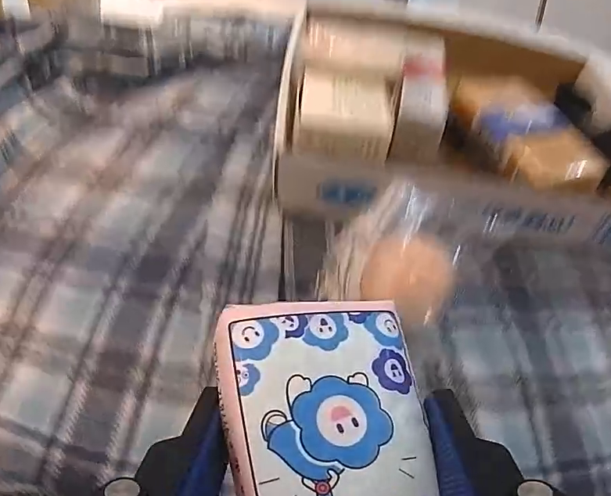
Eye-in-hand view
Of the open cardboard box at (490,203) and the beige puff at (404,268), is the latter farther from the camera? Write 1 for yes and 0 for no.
0
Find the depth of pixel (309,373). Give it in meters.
~0.102 m.
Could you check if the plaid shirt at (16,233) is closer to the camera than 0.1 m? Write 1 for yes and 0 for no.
0
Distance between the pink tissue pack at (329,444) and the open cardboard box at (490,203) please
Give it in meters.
~0.164 m.
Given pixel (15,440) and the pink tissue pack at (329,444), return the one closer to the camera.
The pink tissue pack at (329,444).
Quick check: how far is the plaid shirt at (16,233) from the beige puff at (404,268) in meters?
~0.188 m.
